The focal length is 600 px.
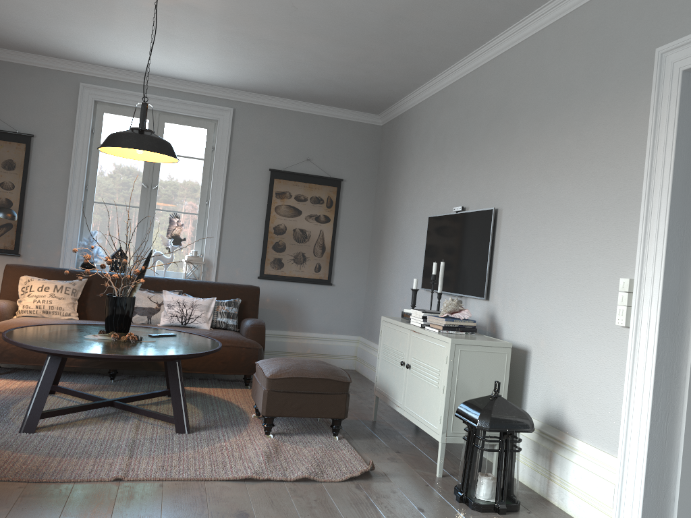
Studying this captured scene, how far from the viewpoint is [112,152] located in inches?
155

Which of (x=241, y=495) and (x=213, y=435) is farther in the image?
(x=213, y=435)

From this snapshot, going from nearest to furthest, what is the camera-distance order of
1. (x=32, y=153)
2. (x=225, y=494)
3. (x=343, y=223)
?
(x=225, y=494) < (x=32, y=153) < (x=343, y=223)

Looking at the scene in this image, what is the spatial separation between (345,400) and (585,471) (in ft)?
4.68

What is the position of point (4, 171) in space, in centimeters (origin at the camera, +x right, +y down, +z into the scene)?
(-312, -76, 547)

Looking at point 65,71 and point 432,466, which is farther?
point 65,71

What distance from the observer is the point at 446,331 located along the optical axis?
3.55m

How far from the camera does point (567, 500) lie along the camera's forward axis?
2.93m

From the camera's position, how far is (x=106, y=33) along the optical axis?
4753mm

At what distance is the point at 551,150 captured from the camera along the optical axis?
343 cm

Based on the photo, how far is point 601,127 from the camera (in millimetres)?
3037

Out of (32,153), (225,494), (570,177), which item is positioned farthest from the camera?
(32,153)

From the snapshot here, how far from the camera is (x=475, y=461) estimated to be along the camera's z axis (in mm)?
2890

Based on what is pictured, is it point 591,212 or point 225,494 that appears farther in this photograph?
point 591,212

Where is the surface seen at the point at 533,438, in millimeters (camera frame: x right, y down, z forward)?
(1025, 1002, 3265)

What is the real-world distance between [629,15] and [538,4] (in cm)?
71

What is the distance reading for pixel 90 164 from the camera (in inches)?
227

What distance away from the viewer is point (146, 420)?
3717 millimetres

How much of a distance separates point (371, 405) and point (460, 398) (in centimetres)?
165

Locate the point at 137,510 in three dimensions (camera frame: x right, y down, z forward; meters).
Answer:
(-0.86, 1.05, 2.47)

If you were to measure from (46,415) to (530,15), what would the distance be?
3684mm

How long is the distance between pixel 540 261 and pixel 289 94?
11.3ft

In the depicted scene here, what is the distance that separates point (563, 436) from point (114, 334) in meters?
2.65
